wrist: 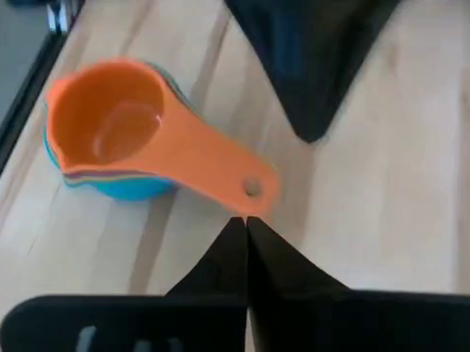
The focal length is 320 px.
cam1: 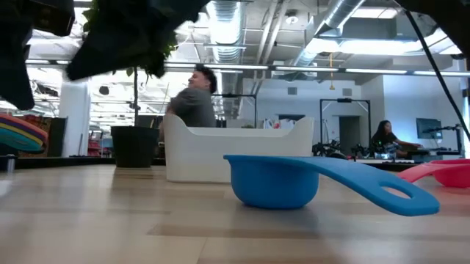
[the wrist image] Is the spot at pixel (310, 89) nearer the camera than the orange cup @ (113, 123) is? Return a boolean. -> True
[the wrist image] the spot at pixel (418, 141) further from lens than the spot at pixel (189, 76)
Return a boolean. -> False
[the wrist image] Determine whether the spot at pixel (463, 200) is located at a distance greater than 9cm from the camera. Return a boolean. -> True
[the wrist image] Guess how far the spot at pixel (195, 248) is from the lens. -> 20.7cm or so.
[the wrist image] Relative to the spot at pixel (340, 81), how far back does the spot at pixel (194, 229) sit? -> My estimate is 9.3cm.
